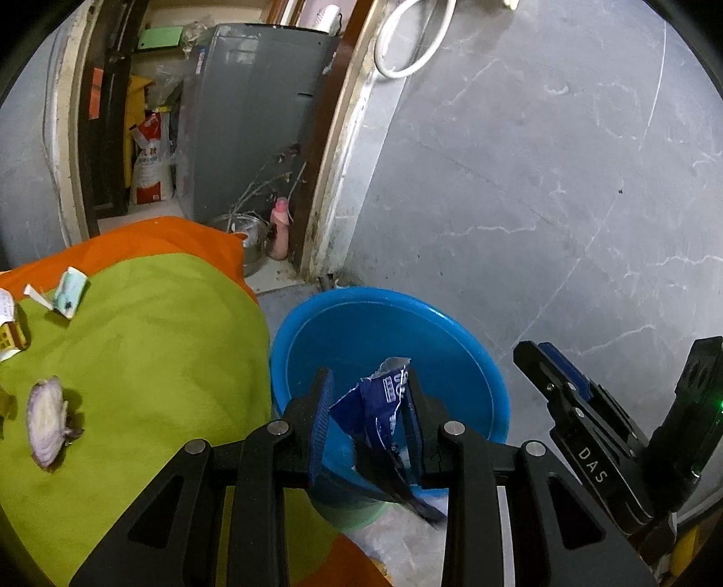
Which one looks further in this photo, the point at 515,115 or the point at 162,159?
the point at 162,159

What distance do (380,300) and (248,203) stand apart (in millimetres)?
803

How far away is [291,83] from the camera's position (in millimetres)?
722

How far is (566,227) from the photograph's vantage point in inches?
15.79

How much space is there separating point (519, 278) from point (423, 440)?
539 mm

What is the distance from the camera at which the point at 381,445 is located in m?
0.10

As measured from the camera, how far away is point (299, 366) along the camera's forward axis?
30.0cm

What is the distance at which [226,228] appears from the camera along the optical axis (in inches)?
33.69

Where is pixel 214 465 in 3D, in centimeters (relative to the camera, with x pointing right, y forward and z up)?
(-4.4, 6.3, -4.8)

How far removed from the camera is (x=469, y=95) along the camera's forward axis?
0.46 meters

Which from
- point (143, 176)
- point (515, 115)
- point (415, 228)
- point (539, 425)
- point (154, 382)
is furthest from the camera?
point (143, 176)

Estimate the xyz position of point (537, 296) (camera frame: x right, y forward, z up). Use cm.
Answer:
(35.4, 48.3, 1.6)

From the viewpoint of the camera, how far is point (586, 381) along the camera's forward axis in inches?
5.78

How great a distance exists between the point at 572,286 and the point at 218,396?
56.3 cm

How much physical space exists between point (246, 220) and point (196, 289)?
842mm

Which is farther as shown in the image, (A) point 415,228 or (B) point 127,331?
(A) point 415,228

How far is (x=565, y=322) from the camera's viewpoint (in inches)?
17.37
